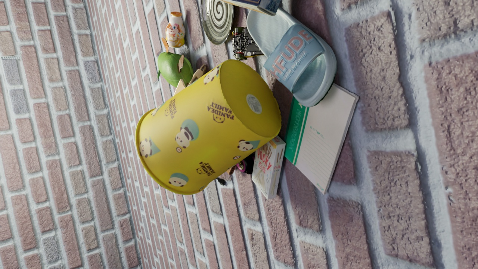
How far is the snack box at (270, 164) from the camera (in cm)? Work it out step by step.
Edges: (278, 136), (267, 199)
Real size ≈ 15.0 cm
Apparent size = sqrt((278 - 267)^2 + (199 - 136)^2) = 64 px
Focal length ≈ 340 px
Depth = focal length * real size / apparent size = 340 * 15.0 / 64 = 79.7 cm
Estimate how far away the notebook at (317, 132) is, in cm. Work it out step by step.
Edges: (335, 83), (304, 175)
Real size ≈ 18.7 cm
Apparent size = sqrt((335 - 304)^2 + (175 - 83)^2) = 97 px
Depth = focal length * real size / apparent size = 340 * 18.7 / 97 = 65.5 cm
